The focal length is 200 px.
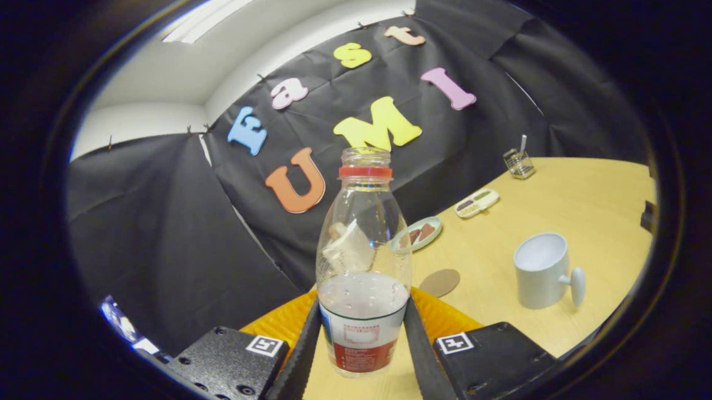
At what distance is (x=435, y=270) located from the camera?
45.6 centimetres

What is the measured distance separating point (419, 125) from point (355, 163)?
903mm

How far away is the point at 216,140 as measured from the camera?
1164 mm

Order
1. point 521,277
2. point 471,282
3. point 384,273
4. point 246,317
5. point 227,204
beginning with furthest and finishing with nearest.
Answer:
point 227,204
point 246,317
point 471,282
point 521,277
point 384,273

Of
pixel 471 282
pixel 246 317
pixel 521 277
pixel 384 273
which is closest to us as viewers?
pixel 384 273

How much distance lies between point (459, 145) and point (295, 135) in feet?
2.72

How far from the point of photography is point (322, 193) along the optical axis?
0.99 metres

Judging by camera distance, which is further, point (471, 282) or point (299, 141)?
point (299, 141)

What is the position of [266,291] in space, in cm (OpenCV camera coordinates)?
(-47.4, 53.8, 88.2)

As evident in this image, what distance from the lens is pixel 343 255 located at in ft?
0.32

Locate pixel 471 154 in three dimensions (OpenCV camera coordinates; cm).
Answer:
(53.4, -25.1, 82.1)

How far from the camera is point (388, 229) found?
0.10 metres

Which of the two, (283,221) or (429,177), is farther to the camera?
(283,221)

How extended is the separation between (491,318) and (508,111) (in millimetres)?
1098

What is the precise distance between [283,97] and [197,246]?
1.08 metres

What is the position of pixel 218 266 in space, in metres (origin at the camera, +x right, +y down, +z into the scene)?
(-0.695, 0.364, 0.792)

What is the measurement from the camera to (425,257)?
54.7 centimetres

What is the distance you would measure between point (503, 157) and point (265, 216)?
1.29m

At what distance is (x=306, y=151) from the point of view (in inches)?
39.47

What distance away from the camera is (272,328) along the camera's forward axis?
0.254 feet

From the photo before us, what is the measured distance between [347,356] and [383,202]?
117mm

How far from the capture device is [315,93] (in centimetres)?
98.7
